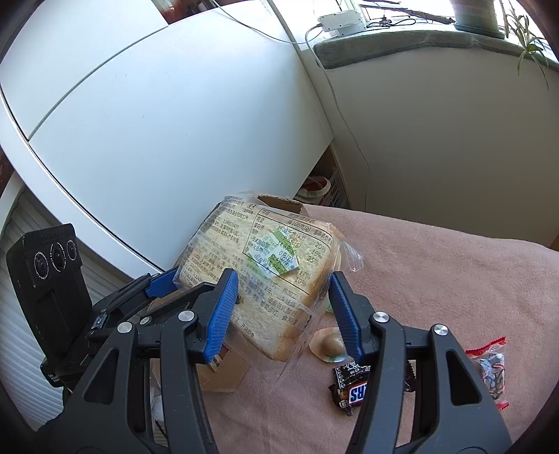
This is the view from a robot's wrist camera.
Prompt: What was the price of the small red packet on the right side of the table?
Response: The photo doesn't show what the red packet cost, so I can't tell.

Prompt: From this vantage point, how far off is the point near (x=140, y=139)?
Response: 27.1 cm

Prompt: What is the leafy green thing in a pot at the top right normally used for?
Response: Decorating a room

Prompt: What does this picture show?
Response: A black gripper with blue-lined fingers holds a clear plastic package with tan contents above a pinkish surface, with a few small packets lying nearby and a large white curved object behind.

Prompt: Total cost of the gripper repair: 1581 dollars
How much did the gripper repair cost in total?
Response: The gripper repair cost 1581 dollars in total.

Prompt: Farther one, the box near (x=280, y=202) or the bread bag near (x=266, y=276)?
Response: the box

